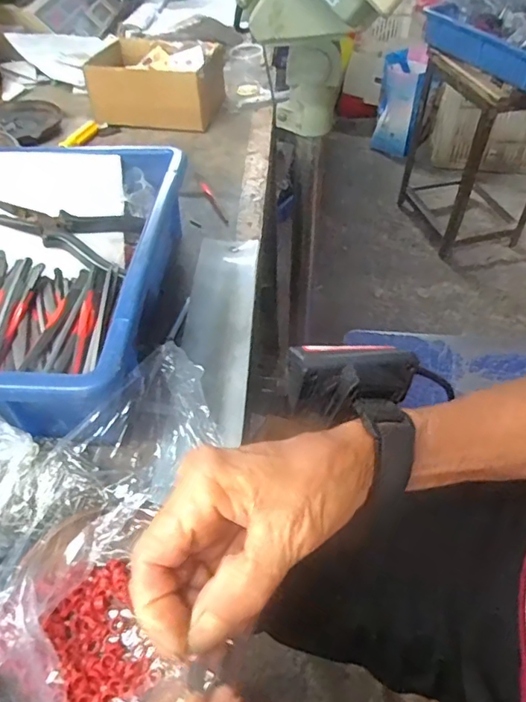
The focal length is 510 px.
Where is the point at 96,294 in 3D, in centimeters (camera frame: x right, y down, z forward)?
(-11.5, -3.9, 35.3)

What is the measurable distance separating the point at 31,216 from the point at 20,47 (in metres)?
0.444

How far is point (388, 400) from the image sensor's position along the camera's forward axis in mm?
264

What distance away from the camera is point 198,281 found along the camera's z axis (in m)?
0.433

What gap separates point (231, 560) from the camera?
19.7 centimetres

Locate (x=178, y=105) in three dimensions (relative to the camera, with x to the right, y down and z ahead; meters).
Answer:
(-0.103, -0.298, 0.620)

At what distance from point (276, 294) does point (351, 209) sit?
79.8 centimetres

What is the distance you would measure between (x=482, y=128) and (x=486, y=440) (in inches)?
44.38

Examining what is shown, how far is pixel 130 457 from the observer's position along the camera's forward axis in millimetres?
334

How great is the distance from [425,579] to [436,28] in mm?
1356

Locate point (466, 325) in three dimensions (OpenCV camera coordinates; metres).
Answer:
(0.517, -0.065, 1.301)

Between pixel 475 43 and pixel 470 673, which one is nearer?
pixel 470 673

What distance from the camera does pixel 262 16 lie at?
0.455 meters

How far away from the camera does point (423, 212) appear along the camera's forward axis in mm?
1582

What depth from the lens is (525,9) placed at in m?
1.268

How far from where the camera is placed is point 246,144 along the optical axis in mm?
619

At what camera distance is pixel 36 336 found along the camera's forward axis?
33.8 cm

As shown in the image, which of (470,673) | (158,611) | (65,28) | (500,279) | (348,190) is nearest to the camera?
(158,611)

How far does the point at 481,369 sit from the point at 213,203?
2.395 feet

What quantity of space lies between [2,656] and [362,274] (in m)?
1.298

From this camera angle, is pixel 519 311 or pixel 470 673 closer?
pixel 470 673

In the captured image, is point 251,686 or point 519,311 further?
point 519,311

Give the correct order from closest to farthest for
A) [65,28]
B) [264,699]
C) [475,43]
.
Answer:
1. [264,699]
2. [65,28]
3. [475,43]
